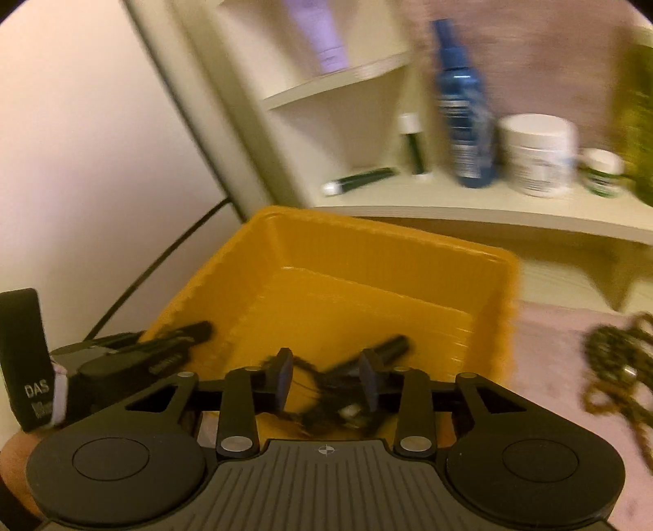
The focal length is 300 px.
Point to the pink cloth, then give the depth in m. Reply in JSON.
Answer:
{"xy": [547, 351], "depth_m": 0.206}

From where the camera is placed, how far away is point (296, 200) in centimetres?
48.9

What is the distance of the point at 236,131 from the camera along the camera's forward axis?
1.375 feet

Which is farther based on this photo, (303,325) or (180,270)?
(180,270)

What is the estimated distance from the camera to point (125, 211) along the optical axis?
0.369 m

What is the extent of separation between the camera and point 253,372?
0.295ft

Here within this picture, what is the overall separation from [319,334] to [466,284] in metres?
0.146

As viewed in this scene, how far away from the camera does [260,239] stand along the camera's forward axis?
0.326 meters

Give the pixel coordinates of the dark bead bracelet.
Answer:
(327, 404)

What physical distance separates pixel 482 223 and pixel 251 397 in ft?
1.120

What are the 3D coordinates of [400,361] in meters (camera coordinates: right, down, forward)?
(0.067, 0.068, 0.253)

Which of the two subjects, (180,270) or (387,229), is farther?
(180,270)

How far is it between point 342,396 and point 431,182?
0.216 metres

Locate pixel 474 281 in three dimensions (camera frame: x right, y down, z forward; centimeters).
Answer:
(13.3, 0.0, 24.9)

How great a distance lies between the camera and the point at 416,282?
0.933ft

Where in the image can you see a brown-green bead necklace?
[612, 360]

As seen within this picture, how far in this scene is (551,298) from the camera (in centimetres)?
24.2

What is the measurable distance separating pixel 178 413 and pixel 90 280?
1.339 ft

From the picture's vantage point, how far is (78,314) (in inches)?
13.25

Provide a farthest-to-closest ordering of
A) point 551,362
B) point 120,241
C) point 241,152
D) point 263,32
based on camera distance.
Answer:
point 241,152 → point 120,241 → point 263,32 → point 551,362
